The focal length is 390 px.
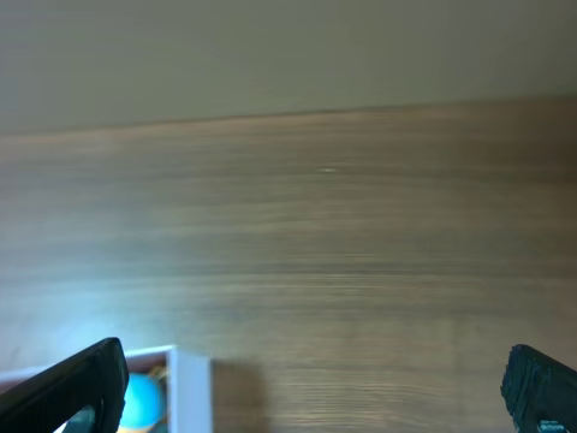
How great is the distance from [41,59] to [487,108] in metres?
0.559

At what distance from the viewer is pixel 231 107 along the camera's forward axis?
1.767ft

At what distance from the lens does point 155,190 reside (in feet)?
1.729

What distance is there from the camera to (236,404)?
0.392 meters

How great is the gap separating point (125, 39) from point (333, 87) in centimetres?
24.5

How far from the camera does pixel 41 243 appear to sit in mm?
519

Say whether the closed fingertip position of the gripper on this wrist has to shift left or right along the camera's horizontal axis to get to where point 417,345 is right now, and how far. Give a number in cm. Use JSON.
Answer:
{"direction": "right", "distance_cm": 12.4}

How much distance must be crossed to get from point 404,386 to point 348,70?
35.9cm

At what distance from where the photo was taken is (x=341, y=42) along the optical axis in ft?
1.415

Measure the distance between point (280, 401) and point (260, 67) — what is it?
372 mm

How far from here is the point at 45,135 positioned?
0.605 m

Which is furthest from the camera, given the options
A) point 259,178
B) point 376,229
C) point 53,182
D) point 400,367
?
point 53,182

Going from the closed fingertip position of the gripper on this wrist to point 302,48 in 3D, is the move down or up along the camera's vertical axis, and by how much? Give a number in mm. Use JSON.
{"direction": "up", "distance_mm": 225}

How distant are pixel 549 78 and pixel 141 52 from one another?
0.496 metres

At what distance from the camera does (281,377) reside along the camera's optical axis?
396 millimetres

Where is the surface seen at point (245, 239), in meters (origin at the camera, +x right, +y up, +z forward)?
(-0.050, -0.028, 0.473)

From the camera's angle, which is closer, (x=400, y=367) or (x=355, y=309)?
(x=400, y=367)

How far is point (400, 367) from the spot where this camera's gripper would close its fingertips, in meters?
0.326

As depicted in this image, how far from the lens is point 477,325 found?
0.385 metres

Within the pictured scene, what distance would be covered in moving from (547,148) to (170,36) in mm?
469

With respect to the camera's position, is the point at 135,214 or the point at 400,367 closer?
the point at 400,367

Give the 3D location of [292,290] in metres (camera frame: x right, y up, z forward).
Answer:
(0.006, -0.082, 0.435)

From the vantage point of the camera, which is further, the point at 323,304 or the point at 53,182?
the point at 53,182

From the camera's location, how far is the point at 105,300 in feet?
1.533

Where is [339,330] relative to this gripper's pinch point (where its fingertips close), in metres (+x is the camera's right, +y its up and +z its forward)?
(0.046, -0.085, 0.313)

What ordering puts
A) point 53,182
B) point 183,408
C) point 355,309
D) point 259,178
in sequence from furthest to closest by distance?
point 53,182 → point 259,178 → point 355,309 → point 183,408

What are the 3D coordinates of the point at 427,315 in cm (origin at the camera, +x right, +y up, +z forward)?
(14.6, -10.4, 39.8)
